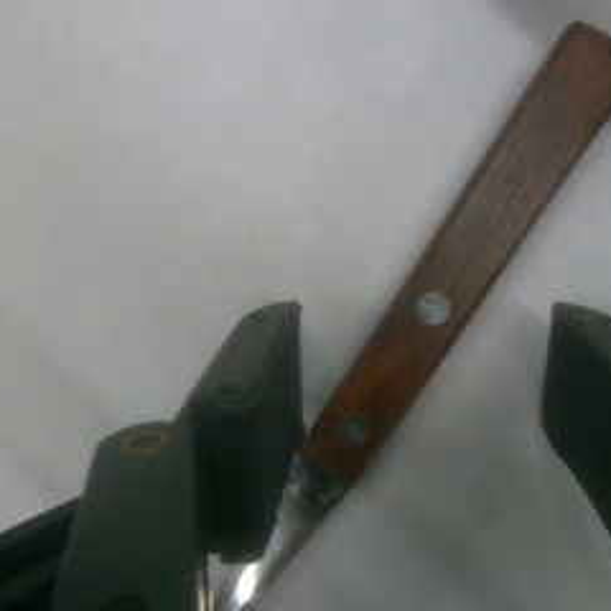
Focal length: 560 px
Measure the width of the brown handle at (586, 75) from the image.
roughly 0.014 m

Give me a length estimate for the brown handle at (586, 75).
roughly 0.097 m

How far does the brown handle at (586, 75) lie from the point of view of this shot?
roughly 0.102 m

